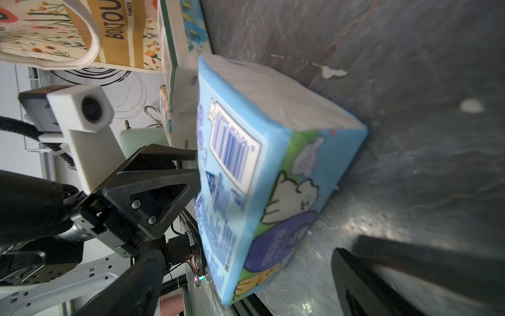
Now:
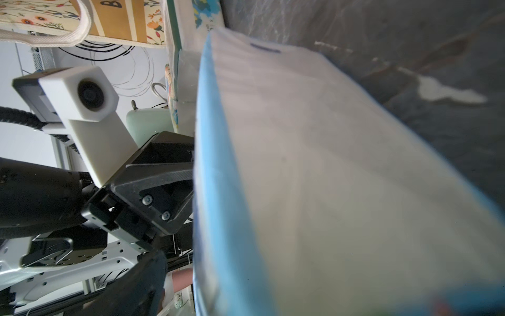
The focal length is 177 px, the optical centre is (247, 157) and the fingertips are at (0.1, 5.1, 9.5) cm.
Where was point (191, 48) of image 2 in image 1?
[186, 66]
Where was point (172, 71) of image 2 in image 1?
[168, 86]
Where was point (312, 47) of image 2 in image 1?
[270, 58]
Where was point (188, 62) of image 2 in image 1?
[182, 77]
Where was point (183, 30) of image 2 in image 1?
[179, 53]
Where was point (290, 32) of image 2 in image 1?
[256, 51]
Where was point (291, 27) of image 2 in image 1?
[257, 47]
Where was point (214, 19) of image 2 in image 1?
[203, 45]
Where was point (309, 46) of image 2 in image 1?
[268, 59]
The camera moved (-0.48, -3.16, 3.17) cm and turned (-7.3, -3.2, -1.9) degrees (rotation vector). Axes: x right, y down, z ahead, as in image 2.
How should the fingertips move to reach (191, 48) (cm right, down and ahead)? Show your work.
Same point in image 1: (186, 66)
Lens distortion: small, but non-square pixels can throw off triangulation
Depth by eye ≈ 16.4 cm
Right of the camera ≈ -5.1 cm
Down from the camera ≈ -9.4 cm
Offset = (right, down, depth) − fingertips = (-5.1, -9.4, 16.4) − (0.1, 5.1, 9.5) = (-5.2, -14.5, 6.9) cm
Between the fingers? no
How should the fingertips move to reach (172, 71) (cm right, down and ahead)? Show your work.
Same point in image 1: (168, 86)
Lens distortion: small
Corrected for the turn = (168, 86) rotated by (7.3, 3.2, 1.9) degrees = (178, 58)
Shift in y = 58 − 71 = -13 px
Pixels from centre = 58 − 157 = -99 px
Depth = (focal length × move down − pixels from centre × move ahead) ÷ shift = (177 × (-3.16) − (-99) × 3.17) ÷ (-13) = (-559.32 − (-313.83)) ÷ (-13) = -245.49 ÷ (-13) = 18.9 cm
Right of the camera ≈ -8.0 cm
Down from the camera ≈ -8.5 cm
Offset = (right, down, depth) − fingertips = (-8.0, -8.5, 18.9) − (0.1, 5.1, 9.5) = (-8.1, -13.6, 9.4) cm
Between the fingers? no
